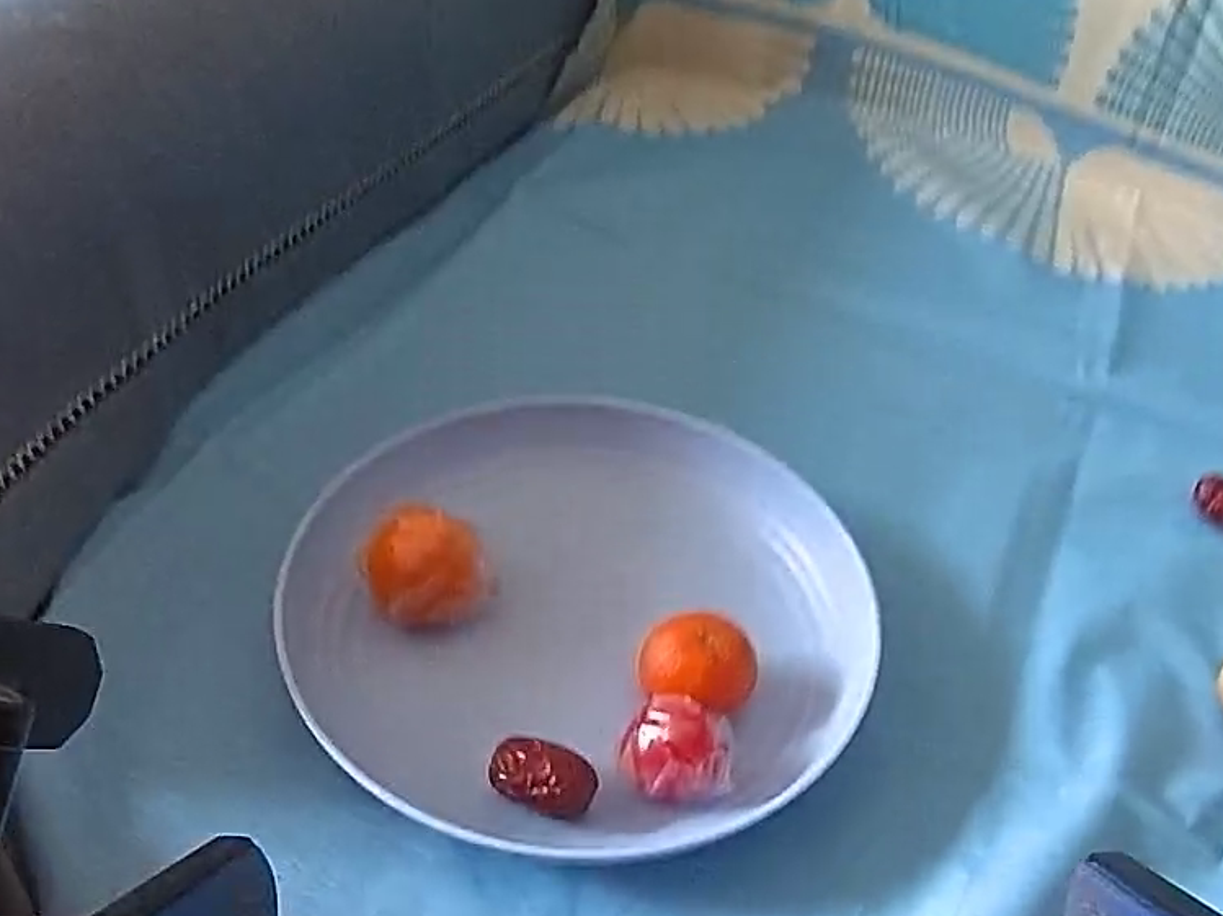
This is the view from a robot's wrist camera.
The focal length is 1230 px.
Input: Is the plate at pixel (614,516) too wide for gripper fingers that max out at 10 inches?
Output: No
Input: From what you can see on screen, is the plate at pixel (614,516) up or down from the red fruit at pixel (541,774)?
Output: Up
